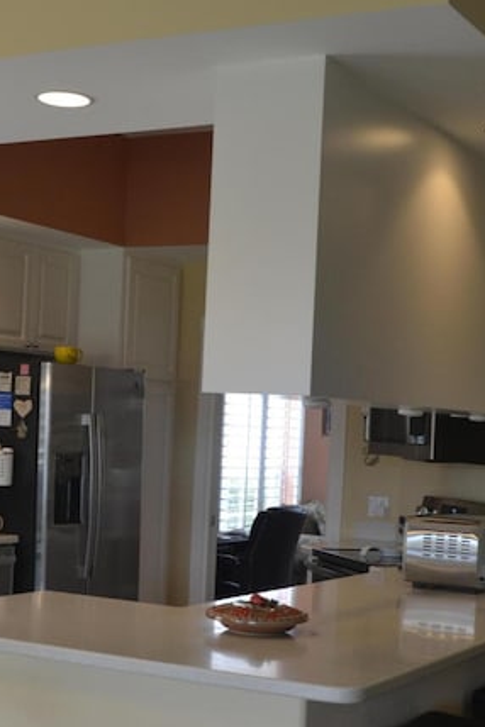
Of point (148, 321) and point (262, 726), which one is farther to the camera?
point (148, 321)

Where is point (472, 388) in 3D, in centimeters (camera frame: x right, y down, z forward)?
(74, 8, 428)

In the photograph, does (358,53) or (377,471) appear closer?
(358,53)

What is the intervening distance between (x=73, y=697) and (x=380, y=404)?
1.15m

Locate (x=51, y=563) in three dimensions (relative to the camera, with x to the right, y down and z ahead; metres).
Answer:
(-0.88, 0.93, 6.04)

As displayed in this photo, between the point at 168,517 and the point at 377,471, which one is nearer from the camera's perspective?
the point at 377,471

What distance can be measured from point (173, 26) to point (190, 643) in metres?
1.51

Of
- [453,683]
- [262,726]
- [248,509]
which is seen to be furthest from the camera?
[248,509]

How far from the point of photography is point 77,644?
3.13 m

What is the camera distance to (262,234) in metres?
3.34

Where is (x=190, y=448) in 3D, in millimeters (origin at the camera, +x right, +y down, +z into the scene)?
(-294, 483, 7455)

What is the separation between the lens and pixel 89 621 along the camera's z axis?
138 inches

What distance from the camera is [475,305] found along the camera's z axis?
4269 mm

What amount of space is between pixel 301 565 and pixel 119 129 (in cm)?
360

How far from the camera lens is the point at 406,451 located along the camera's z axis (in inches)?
199

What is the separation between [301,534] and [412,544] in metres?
2.83

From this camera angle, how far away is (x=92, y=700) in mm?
3340

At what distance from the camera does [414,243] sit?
3.81 meters

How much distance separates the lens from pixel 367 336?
11.6 ft

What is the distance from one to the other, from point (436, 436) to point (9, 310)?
2.45 metres

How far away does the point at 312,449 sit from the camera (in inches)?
409

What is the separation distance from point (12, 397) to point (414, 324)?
9.09 feet

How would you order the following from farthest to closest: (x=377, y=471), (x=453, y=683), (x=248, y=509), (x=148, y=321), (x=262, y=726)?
(x=248, y=509)
(x=148, y=321)
(x=377, y=471)
(x=453, y=683)
(x=262, y=726)
